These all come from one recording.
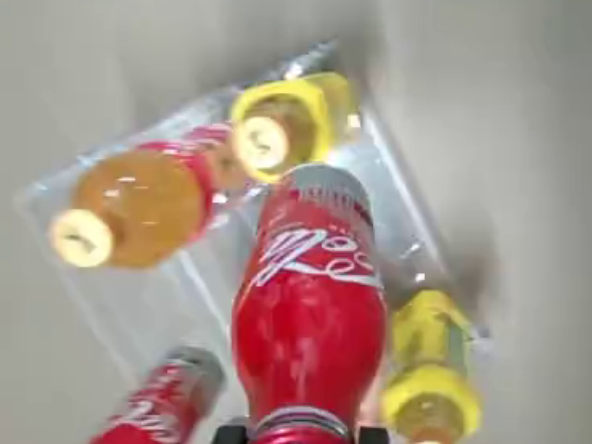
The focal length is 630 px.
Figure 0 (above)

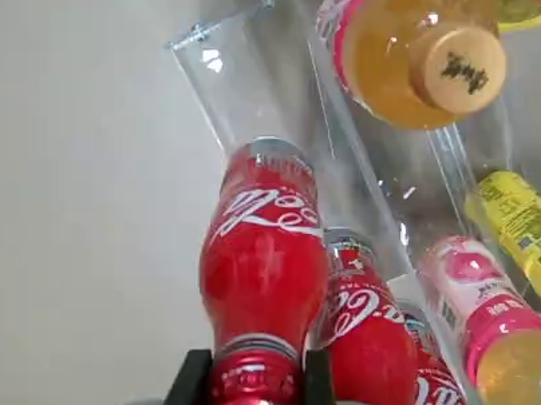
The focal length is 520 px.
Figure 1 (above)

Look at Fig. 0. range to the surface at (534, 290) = 55.8 centimeters
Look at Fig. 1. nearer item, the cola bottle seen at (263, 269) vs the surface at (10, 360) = the cola bottle seen at (263, 269)
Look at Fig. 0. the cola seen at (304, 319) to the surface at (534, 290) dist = 43.5 centimeters
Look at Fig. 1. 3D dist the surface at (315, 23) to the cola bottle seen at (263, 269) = 32.0 centimeters
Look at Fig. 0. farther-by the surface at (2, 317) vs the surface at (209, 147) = 28.7 centimeters
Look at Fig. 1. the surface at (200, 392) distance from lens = 13.1 centimeters
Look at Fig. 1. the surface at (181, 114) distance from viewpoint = 47.6 centimeters
